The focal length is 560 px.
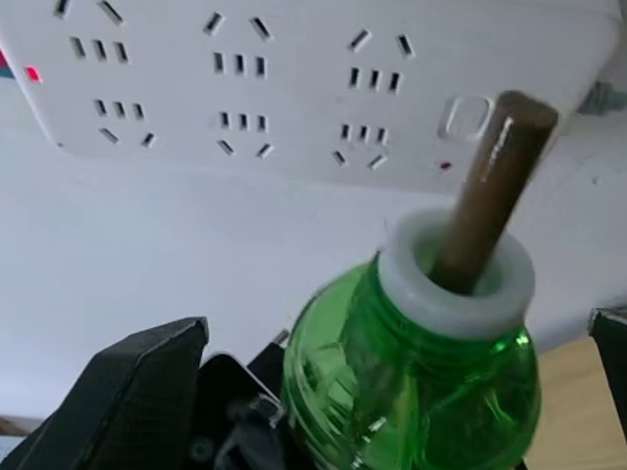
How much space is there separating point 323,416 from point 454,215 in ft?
0.137

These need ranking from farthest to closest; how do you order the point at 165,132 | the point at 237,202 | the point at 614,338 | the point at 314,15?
the point at 237,202 → the point at 165,132 → the point at 314,15 → the point at 614,338

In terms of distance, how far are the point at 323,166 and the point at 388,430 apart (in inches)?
5.60

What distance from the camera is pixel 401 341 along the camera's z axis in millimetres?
73

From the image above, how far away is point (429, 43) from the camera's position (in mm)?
160

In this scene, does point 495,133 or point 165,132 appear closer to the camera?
point 495,133

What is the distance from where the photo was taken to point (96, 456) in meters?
0.062

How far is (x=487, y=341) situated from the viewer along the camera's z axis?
7.2cm

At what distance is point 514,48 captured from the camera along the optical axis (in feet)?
0.523

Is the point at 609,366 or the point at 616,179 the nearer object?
the point at 609,366

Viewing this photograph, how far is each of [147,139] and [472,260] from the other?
0.165m

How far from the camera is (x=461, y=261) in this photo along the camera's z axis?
68 mm

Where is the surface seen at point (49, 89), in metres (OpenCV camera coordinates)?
(-0.085, -0.047, 0.189)

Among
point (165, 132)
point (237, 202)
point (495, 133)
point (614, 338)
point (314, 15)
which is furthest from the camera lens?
point (237, 202)

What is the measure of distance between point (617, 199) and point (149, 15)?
23.1 centimetres

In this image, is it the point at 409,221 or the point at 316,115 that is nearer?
the point at 409,221

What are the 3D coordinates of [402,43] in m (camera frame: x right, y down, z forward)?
(0.025, -0.055, 0.163)

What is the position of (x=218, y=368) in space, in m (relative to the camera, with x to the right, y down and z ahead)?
(-0.032, 0.045, 0.189)

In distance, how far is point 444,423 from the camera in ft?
0.259

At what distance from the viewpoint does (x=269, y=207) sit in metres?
0.316

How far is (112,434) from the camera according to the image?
0.217 ft

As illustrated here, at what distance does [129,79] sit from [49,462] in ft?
0.477
